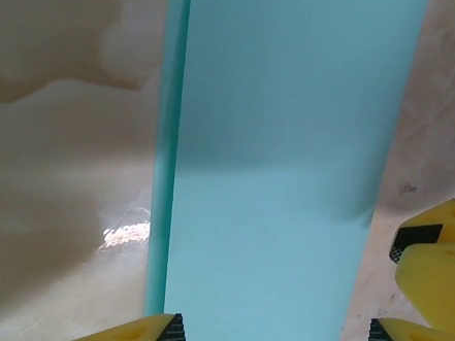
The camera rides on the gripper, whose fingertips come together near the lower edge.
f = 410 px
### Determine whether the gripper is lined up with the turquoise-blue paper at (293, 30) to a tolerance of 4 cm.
no

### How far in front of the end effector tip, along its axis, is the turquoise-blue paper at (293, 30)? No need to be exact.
6 cm

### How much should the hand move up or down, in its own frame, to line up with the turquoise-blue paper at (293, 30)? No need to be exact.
6 cm up

